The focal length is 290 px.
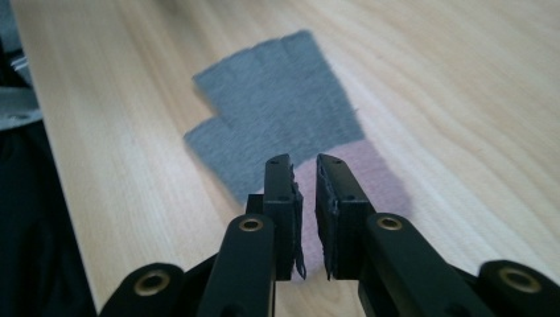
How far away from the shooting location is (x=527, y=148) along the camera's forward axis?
17.3cm

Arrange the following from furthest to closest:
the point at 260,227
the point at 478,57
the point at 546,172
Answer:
the point at 478,57, the point at 546,172, the point at 260,227

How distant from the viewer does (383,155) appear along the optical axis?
178 mm

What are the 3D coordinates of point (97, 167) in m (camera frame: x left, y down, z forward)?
(0.123, 0.006, 0.192)

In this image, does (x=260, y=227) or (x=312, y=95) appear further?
(x=312, y=95)

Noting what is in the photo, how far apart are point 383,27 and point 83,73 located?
0.238 m

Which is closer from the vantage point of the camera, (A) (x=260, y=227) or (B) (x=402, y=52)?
(A) (x=260, y=227)

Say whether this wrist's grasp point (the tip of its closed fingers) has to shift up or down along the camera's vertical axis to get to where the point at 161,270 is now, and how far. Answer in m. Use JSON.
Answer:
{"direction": "down", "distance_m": 0.017}

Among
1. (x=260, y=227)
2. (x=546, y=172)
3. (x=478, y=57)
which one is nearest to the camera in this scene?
(x=260, y=227)

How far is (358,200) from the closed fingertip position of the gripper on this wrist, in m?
0.040

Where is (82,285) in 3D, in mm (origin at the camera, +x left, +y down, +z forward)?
(117, 76, 170)

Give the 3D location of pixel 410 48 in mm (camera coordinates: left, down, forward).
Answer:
(-96, -81, 209)

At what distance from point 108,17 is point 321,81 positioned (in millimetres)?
197

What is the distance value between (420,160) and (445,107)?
4.3 cm

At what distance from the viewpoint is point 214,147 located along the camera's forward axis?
0.182 m

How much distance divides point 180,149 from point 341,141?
106mm

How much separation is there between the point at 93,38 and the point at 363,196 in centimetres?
26.7

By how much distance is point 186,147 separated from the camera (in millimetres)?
192

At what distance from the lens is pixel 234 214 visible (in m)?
0.171

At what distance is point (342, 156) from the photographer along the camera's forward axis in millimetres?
176

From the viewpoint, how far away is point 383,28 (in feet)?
0.716

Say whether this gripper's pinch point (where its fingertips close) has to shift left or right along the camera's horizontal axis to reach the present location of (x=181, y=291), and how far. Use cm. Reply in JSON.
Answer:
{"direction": "left", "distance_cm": 2.8}

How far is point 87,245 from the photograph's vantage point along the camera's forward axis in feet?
0.562

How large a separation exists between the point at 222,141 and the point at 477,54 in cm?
18.8

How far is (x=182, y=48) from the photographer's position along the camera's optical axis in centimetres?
22.7

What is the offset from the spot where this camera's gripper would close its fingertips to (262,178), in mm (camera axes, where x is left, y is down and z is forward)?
(19, 6, 58)

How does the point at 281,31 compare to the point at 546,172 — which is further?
the point at 281,31
